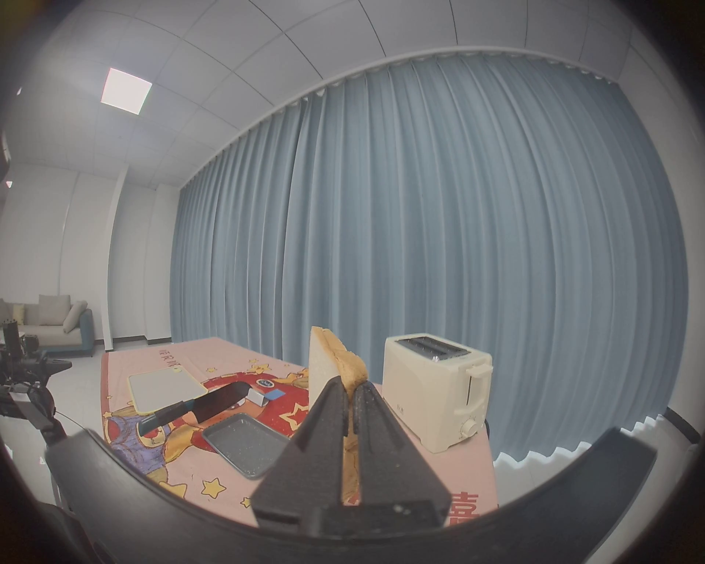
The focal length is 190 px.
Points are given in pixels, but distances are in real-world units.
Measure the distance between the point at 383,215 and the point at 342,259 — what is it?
351mm

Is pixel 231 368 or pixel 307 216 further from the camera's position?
pixel 307 216

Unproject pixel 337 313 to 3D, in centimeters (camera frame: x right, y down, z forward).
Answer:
(-8.6, 18.6, 111.8)

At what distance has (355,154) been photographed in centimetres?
112.0

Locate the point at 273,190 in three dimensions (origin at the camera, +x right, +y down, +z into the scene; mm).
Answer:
(-650, -757, 1424)

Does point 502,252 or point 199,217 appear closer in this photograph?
point 502,252

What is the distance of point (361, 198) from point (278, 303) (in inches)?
35.81

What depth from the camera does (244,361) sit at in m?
0.62

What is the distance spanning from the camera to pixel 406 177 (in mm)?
976

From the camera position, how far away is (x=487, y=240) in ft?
2.61

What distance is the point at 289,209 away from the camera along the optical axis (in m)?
1.29

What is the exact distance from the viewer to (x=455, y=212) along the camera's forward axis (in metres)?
0.88

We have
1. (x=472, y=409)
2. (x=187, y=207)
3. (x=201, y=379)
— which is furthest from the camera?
(x=187, y=207)

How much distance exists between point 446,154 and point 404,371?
3.678 feet

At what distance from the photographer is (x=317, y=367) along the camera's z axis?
0.12m

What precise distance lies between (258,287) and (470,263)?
4.856 ft

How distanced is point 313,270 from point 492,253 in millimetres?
1025

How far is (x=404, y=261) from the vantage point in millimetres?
959

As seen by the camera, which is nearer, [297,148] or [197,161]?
[297,148]

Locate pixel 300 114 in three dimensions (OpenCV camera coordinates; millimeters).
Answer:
(-468, -1542, 1370)

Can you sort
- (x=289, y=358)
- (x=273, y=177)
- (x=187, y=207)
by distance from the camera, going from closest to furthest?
(x=289, y=358), (x=273, y=177), (x=187, y=207)

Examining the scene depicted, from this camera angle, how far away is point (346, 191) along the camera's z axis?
3.702ft

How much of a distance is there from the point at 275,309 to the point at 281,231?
0.57 m
